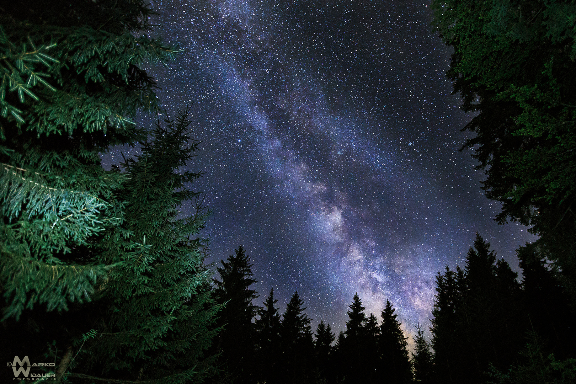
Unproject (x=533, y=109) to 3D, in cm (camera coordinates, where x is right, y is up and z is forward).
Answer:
(442, 149, 429)

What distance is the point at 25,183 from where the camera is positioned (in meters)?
2.48

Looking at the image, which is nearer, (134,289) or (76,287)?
(76,287)

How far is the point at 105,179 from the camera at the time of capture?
10.8 ft

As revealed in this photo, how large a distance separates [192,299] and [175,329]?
2.94 feet

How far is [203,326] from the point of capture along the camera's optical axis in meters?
6.48

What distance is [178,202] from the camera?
19.1 feet

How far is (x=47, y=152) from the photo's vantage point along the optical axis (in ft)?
9.46

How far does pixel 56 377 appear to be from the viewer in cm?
371

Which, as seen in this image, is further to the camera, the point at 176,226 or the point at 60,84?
the point at 176,226

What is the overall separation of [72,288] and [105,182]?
5.08 feet

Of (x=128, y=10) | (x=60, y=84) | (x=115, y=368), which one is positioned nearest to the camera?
(x=60, y=84)

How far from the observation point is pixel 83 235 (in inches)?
125

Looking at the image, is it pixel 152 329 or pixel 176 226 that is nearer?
pixel 152 329

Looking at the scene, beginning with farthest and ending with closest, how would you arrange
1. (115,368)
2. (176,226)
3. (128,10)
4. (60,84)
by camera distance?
1. (176,226)
2. (115,368)
3. (128,10)
4. (60,84)

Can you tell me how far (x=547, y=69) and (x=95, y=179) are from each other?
7.77 m

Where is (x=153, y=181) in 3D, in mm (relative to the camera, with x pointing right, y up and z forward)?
(-3059, 246, 5426)

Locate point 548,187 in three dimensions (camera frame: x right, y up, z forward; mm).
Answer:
(5129, 94, 4695)

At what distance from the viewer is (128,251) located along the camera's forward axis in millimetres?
4781

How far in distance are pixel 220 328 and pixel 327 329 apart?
36.4m

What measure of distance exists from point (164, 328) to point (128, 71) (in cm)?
450

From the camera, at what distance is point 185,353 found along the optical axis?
615cm

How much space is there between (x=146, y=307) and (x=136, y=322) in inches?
12.0
